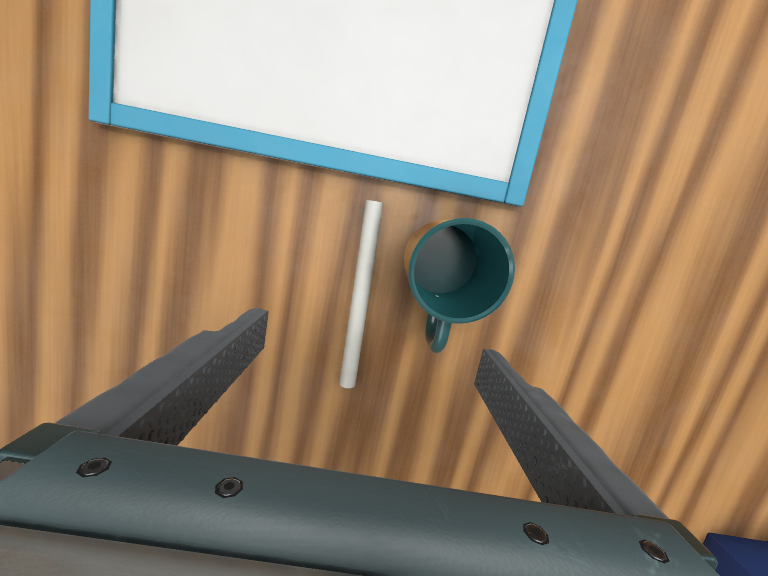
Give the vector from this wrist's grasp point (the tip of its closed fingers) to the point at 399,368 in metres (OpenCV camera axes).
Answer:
(0.022, 0.046, 0.142)

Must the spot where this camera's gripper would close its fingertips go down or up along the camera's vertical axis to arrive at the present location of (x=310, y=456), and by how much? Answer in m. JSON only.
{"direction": "down", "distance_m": 0.145}

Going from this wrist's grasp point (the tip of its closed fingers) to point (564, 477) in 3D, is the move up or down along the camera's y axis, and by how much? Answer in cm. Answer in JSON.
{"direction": "down", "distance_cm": 2.6}

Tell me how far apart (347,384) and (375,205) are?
17.2 centimetres

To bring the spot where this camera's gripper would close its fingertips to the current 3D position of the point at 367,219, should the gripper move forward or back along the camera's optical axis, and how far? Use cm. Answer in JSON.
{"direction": "forward", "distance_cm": 9.7}

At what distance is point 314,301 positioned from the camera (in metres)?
0.332

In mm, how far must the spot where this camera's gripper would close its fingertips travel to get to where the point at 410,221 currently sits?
153

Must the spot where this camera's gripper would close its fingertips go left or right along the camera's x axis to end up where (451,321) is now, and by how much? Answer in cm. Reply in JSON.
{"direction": "right", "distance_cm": 5.5}

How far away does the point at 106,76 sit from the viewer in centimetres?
27.9

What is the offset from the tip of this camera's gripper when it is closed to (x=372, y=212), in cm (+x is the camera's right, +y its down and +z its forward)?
(-0.4, -10.3, 9.5)

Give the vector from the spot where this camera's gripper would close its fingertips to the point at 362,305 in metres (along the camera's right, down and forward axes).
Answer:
(-0.014, -0.020, 0.113)

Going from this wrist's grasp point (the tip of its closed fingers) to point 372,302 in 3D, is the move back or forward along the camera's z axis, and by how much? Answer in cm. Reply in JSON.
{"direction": "forward", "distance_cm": 12.8}

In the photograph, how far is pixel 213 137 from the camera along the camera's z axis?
0.289 meters

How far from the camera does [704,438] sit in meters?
0.367

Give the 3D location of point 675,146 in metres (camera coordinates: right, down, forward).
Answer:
(0.263, -0.127, 0.307)

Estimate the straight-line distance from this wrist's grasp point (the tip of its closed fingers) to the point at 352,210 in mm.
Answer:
156

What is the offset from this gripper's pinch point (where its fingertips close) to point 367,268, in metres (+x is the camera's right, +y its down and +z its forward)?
(-0.009, -0.054, 0.106)

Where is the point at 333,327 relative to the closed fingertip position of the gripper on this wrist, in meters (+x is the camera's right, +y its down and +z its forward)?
(-0.044, 0.003, 0.133)
